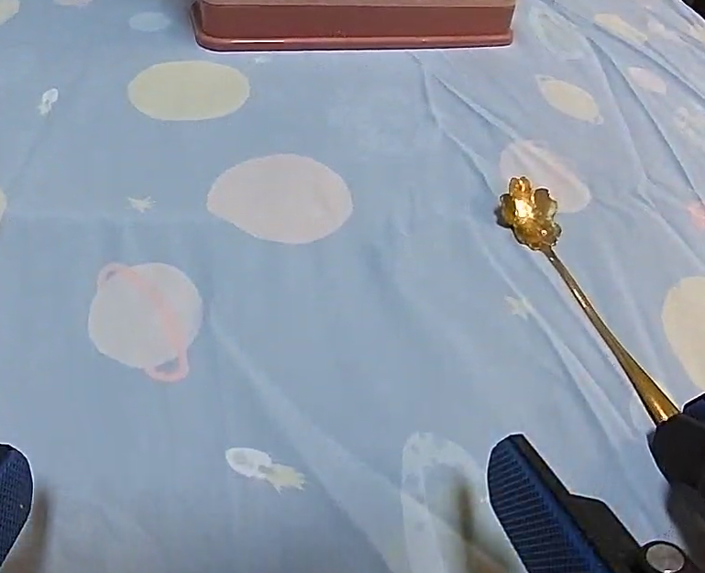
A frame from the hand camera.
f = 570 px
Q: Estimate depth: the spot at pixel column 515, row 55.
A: 29.5 cm
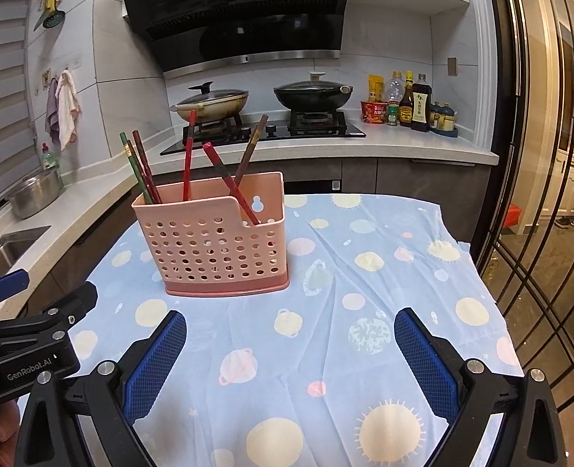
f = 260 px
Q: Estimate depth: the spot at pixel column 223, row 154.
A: 76.5 cm
